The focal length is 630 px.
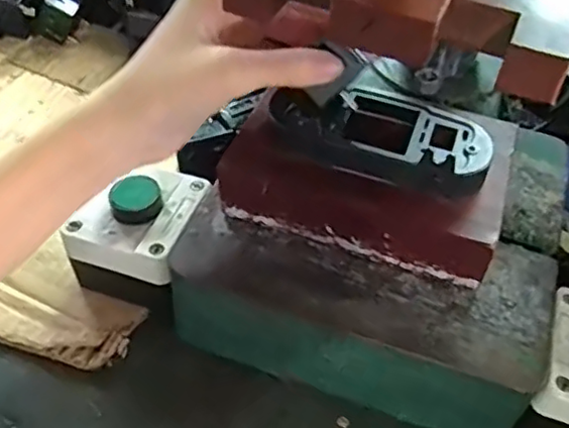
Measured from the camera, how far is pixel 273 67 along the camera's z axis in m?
0.289

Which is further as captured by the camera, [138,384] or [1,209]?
[138,384]

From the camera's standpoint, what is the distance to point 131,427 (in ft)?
1.099

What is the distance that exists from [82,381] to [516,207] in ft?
0.869

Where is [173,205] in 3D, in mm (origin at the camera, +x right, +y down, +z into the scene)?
(-64, -5, 363)

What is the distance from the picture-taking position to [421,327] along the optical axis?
1.006 ft

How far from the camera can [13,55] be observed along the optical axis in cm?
52.0

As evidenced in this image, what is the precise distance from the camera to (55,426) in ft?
1.093

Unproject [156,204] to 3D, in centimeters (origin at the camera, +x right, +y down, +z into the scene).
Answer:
(-7.2, -0.5, 35.7)

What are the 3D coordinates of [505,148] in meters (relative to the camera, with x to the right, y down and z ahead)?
(0.119, -0.035, 0.340)

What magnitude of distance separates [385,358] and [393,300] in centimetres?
2.9

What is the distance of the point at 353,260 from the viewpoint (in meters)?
0.333

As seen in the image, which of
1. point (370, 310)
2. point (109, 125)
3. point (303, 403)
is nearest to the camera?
point (109, 125)

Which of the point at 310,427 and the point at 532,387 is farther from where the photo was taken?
the point at 310,427

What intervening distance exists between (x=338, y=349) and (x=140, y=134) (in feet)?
0.467

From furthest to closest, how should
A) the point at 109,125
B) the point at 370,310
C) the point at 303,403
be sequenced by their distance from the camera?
the point at 303,403 → the point at 370,310 → the point at 109,125

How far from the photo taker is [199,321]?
348mm

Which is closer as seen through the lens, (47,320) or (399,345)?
(399,345)

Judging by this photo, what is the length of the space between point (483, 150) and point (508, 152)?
0.097ft

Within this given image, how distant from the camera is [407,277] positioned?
0.327m

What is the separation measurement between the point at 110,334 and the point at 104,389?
0.031 metres

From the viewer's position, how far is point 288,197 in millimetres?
330

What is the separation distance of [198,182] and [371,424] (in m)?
0.169
